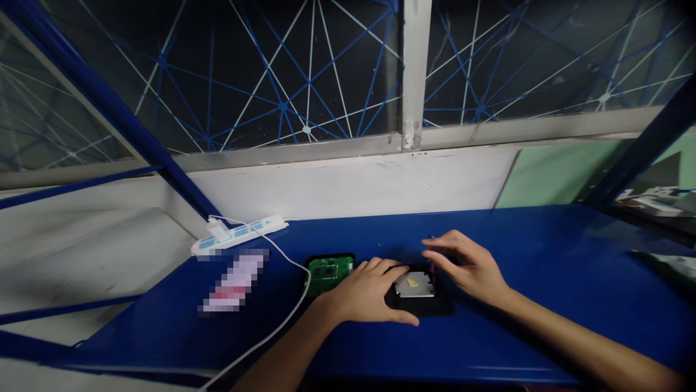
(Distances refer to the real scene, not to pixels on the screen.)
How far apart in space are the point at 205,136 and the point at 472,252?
735 millimetres

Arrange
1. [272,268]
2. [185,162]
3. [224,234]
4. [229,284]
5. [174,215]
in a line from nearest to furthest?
[229,284], [272,268], [224,234], [185,162], [174,215]

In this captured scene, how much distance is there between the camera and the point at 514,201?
530mm

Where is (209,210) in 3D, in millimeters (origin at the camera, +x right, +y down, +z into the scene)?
(-473, 74, 552)

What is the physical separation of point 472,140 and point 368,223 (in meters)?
0.463

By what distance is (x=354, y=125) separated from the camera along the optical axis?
18.48 inches

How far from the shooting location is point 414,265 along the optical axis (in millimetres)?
354

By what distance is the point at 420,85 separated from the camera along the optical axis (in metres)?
0.396

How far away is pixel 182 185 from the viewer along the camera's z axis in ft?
1.600

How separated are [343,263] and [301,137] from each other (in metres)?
0.453

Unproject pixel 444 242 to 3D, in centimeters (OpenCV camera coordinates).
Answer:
(12.3, 8.8, 23.4)

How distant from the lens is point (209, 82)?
16.30 inches

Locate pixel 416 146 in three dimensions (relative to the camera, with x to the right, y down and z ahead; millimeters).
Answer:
(175, -180, 489)

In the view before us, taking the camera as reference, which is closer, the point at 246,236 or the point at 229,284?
the point at 229,284

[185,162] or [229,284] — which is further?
[185,162]

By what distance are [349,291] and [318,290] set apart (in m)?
0.091

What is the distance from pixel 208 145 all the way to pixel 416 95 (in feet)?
2.030

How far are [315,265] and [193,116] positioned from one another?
612 mm

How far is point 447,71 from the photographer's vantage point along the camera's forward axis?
418 millimetres

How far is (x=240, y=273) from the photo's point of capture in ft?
1.201

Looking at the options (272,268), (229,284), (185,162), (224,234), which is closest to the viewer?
(229,284)

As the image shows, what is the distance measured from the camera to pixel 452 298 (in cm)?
28.2

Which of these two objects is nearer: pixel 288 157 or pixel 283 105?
pixel 283 105
